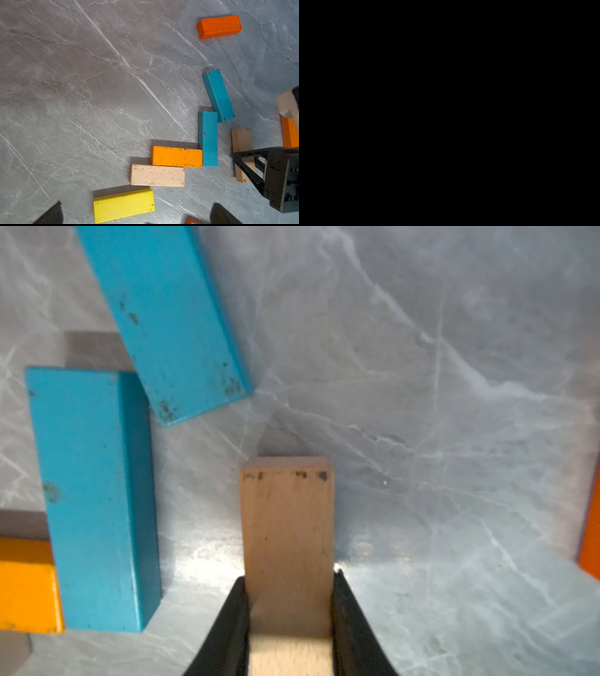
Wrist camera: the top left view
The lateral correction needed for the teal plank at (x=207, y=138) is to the right.
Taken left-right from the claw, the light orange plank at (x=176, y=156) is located 62 mm right.
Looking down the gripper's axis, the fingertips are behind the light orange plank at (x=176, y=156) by 134 mm.
